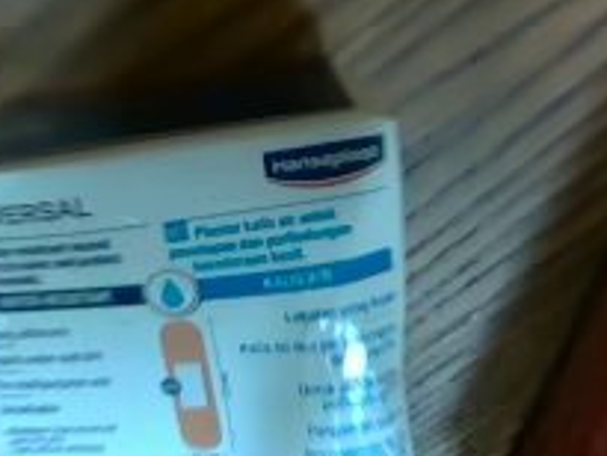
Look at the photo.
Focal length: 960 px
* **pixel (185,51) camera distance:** 0.16 m
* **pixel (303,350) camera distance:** 0.14 m
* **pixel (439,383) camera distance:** 0.20 m
